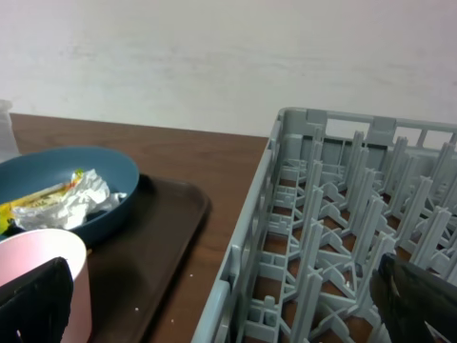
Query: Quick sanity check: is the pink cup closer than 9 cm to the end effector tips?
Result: no
